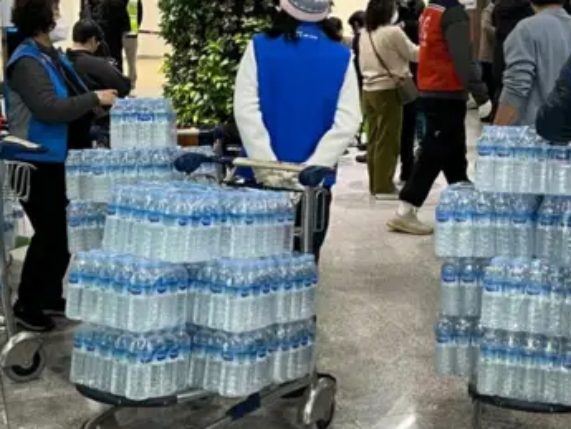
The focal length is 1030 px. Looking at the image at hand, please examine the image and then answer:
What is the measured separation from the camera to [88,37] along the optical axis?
593 cm

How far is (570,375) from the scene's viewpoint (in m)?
3.09

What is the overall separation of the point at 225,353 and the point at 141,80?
1473cm

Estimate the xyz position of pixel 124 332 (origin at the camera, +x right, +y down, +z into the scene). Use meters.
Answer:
(-0.47, 0.35, 3.08)

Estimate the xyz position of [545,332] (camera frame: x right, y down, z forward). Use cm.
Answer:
(78, 35, 308)

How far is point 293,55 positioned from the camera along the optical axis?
3831 mm

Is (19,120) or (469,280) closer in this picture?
(469,280)

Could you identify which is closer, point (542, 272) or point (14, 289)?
point (542, 272)

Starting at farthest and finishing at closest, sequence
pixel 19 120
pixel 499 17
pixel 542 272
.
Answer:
pixel 499 17 → pixel 19 120 → pixel 542 272

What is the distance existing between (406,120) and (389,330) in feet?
13.5

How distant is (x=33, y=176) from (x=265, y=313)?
6.46ft

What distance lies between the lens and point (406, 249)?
6.53 meters

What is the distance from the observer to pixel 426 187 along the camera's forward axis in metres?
6.84

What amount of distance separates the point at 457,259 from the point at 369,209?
14.4 feet

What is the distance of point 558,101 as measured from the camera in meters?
2.79

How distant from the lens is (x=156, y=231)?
10.1 ft

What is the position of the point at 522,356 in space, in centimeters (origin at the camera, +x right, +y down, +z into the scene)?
(72, 43, 312)

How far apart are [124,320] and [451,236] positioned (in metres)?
1.07

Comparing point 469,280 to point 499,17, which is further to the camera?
point 499,17

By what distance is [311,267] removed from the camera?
3.39 metres

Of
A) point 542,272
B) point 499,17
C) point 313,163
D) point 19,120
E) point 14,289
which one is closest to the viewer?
point 542,272

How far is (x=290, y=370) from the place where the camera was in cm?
337

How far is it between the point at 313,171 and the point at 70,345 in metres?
1.86
